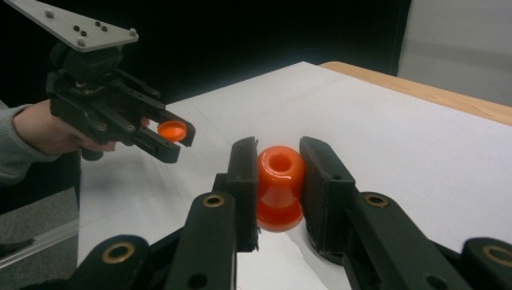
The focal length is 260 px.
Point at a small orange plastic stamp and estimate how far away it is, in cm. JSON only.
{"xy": [172, 128], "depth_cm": 25.0}
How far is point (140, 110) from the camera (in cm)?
27.1
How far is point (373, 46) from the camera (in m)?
1.249
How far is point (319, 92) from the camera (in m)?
0.477
